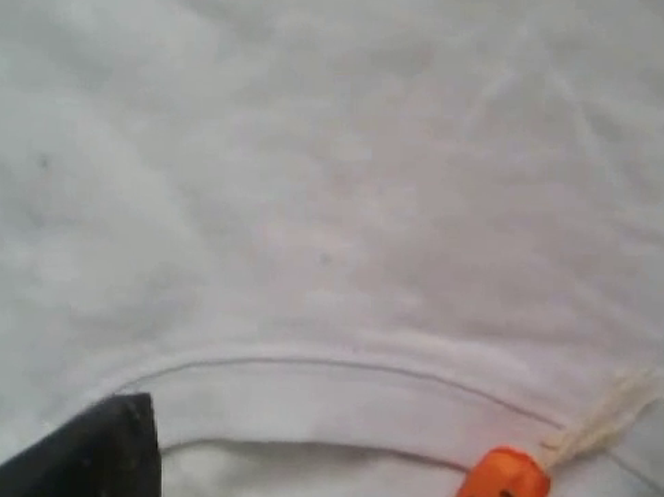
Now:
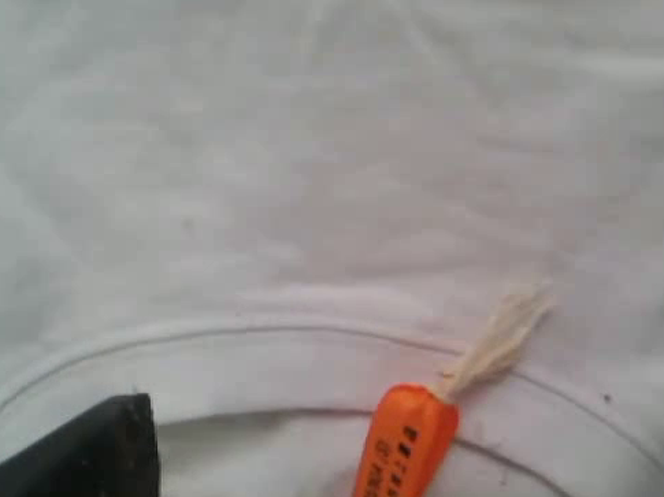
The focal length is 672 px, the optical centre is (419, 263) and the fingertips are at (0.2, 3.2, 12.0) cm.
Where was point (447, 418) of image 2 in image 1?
[541, 488]
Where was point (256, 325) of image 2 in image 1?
[369, 363]
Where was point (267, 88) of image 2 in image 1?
[430, 148]
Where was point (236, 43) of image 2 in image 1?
[412, 104]
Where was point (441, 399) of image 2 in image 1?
[542, 469]
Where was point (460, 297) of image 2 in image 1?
[572, 372]
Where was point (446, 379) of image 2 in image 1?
[548, 450]
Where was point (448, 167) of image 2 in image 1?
[583, 249]
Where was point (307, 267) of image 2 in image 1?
[428, 317]
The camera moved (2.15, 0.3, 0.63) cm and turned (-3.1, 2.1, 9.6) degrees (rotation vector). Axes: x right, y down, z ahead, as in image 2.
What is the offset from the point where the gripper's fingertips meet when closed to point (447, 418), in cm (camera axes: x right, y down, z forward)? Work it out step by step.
Match in image 1: (541, 488)
Lens distortion: small
Without the rotation = (541, 488) rotated by (3.1, -2.1, -9.6) degrees = (546, 426)
Disparity in x = 546 − 447 = 99 px
Pixels from centre = 546 − 419 = 127 px
Depth = (focal length × move right − pixels from centre × move ahead) ÷ disparity = (672 × 2.15 − 127 × 0.63) ÷ 99 = (1444.8 − 80.01) ÷ 99 = 1364.79 ÷ 99 = 13.8 cm
Right of the camera = (x − centre x) × depth ÷ focal length = (447 − 419) × 13.8 ÷ 672 = 0.6 cm
Down from the camera = (y − centre y) × depth ÷ focal length = (418 − 263) × 13.8 ÷ 672 = 3.2 cm
From the fingertips = (right, down, depth) − fingertips = (0.6, 3.2, 13.8) − (0.2, 3.2, 12.0) = (0.4, 0.0, 1.8) cm
Would closing now pinch that exact spot? no
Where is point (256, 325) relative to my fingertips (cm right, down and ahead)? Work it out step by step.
Match in image 1: (369, 363)
Lens distortion: small
Without the rotation = (369, 363) rotated by (3.1, -2.1, -9.6) degrees = (359, 335)
Disparity in x = 359 − 256 = 103 px
Pixels from centre = 359 − 419 = -60 px
Depth = (focal length × move right − pixels from centre × move ahead) ÷ disparity = (672 × 2.15 − (-60) × 0.63) ÷ 103 = (1444.8 − (-37.8)) ÷ 103 = 1482.6 ÷ 103 = 14.4 cm
Right of the camera = (x − centre x) × depth ÷ focal length = (256 − 419) × 14.4 ÷ 672 = -3.5 cm
Down from the camera = (y − centre y) × depth ÷ focal length = (325 − 263) × 14.4 ÷ 672 = 1.3 cm
From the fingertips = (right, down, depth) − fingertips = (-3.5, 1.3, 14.4) − (0.2, 3.2, 12.0) = (-3.7, -1.9, 2.4) cm
Would closing now pinch that exact spot? no
